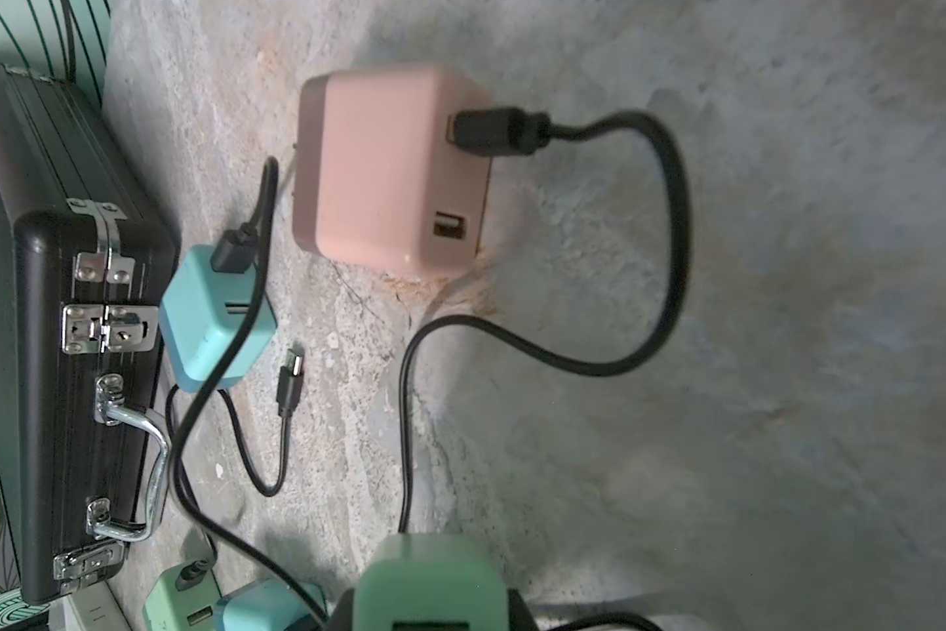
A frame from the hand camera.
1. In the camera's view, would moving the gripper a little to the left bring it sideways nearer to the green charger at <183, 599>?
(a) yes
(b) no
(a)
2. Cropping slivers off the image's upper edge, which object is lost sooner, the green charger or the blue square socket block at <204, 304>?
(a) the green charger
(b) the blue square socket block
(b)
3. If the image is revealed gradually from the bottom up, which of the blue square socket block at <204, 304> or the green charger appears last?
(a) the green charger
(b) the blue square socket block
(b)
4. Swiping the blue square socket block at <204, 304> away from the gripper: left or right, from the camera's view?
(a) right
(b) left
(b)
